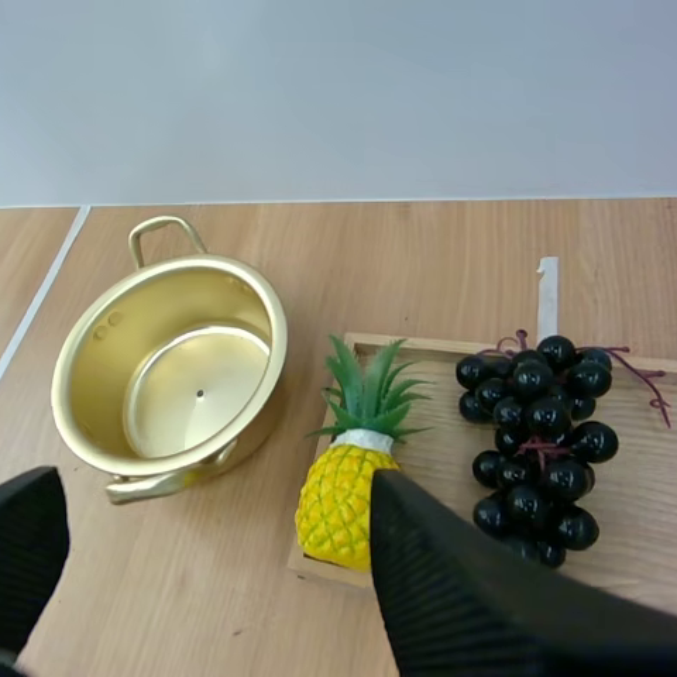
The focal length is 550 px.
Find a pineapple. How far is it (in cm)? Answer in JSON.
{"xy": [370, 408], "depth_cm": 31.3}
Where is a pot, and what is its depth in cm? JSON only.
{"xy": [167, 380], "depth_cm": 43.0}
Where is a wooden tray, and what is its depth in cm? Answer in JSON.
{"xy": [656, 501], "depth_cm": 29.0}
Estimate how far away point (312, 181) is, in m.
0.473
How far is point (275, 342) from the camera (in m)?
0.337
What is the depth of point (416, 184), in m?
0.445
